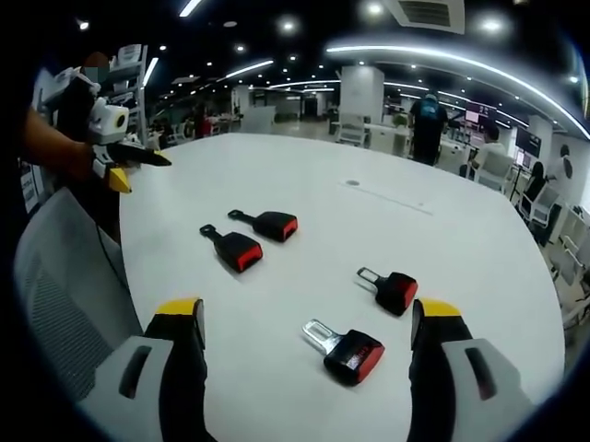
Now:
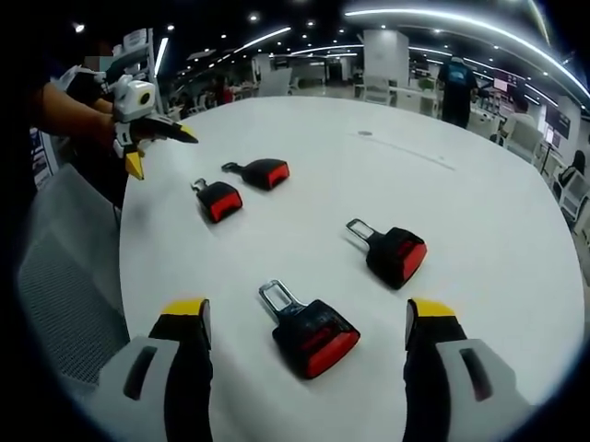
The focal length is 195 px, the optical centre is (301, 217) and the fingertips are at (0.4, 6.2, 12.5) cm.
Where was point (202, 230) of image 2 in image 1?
[228, 279]
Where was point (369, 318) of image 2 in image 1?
[386, 338]
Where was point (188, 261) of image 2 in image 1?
[223, 309]
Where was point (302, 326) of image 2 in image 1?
[347, 349]
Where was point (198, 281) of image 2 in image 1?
[240, 326]
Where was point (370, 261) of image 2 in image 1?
[378, 299]
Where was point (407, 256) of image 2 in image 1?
[406, 292]
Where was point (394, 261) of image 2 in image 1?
[397, 296]
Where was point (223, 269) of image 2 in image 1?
[262, 314]
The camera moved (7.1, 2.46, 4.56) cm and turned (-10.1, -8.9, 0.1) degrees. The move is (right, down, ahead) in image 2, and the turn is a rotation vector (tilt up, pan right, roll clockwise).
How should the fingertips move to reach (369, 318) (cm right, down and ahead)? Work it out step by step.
Same point in image 1: (386, 338)
Lens distortion: too large to triangulate
Estimated depth: about 14.2 cm
Right of the camera: about 5.8 cm
Down from the camera: about 8.5 cm
Offset = (right, down, depth) - fingertips = (5.8, 8.5, 14.2) - (0.4, 6.2, 12.5) = (5.4, 2.3, 1.7) cm
Between the fingers? no
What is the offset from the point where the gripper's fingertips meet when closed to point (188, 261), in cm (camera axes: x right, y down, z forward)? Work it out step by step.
Same point in image 1: (223, 309)
Lens distortion: too large to triangulate
Estimated depth: about 20.1 cm
Right of the camera: about -13.4 cm
Down from the camera: about 5.3 cm
Offset = (right, down, depth) - fingertips = (-13.4, 5.3, 20.1) - (0.4, 6.2, 12.5) = (-13.8, -0.9, 7.6) cm
Between the fingers? no
